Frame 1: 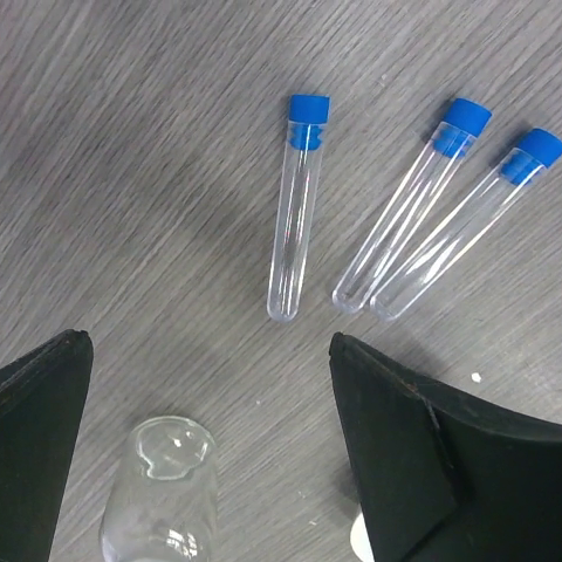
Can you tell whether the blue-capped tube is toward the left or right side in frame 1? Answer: right
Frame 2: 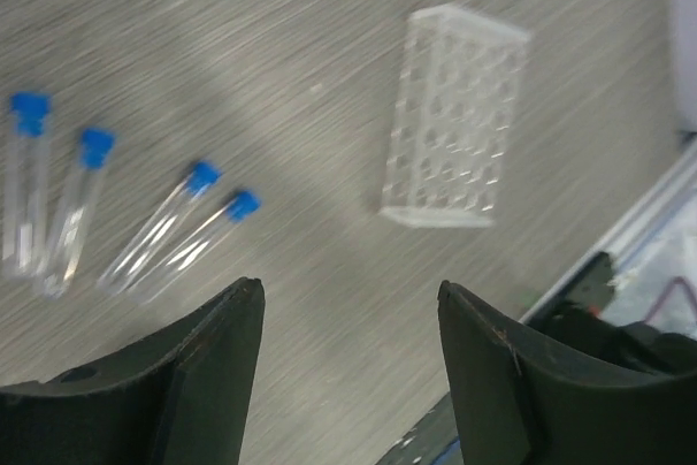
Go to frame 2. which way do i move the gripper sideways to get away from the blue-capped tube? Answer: right
